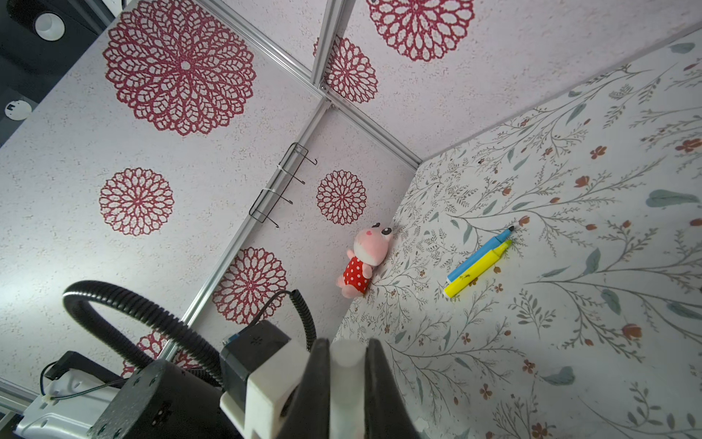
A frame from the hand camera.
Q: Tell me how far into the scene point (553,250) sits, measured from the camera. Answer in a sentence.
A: Relative to the camera, point (553,250) sits at a depth of 28.5cm.
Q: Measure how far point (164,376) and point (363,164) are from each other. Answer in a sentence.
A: The 3D distance between point (164,376) and point (363,164) comes to 74.2cm.
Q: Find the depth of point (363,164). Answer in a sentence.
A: In this image, the depth of point (363,164) is roughly 84.1cm.
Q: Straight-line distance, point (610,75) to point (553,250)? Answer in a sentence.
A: Point (610,75) and point (553,250) are 25.9cm apart.
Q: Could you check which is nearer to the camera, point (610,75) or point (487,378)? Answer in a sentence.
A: Depth-wise, of point (610,75) and point (487,378), the nearer is point (487,378).
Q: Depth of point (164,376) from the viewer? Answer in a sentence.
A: Along the camera's viewing axis, point (164,376) is 17.2cm out.
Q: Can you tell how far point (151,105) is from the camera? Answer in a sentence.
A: Along the camera's viewing axis, point (151,105) is 66.7cm out.
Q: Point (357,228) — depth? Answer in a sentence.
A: From where the picture was taken, point (357,228) is about 81.9cm away.
